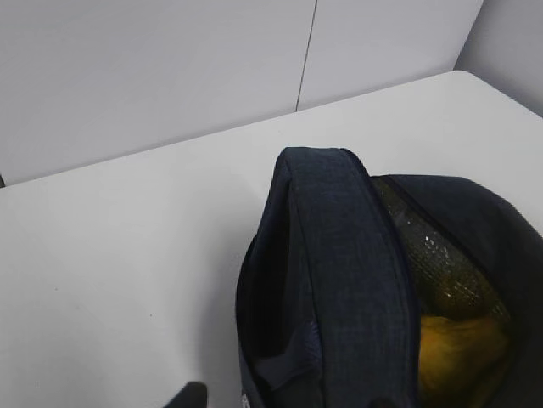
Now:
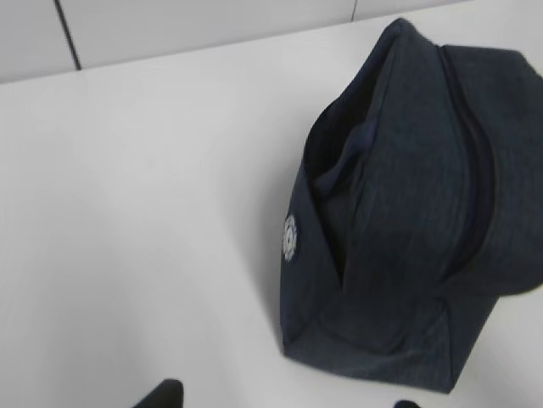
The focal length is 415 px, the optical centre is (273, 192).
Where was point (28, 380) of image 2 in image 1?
out of view
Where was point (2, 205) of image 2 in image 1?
out of view
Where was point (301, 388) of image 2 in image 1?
out of view
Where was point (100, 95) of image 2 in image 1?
[6, 263]
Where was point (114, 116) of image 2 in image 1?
[22, 287]
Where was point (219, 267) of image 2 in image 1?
out of view
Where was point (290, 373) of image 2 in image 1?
out of view
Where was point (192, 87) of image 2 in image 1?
[109, 239]
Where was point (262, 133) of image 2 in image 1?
[186, 283]
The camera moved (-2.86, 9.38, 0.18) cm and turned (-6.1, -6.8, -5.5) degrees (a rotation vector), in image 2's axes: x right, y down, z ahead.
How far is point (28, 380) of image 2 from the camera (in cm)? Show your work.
Same point in image 1: out of view, so can't triangulate
Estimated depth ≈ 29.3 cm
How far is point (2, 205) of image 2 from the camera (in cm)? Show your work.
Same point in image 1: out of view, so can't triangulate
Estimated depth ≈ 35.0 cm
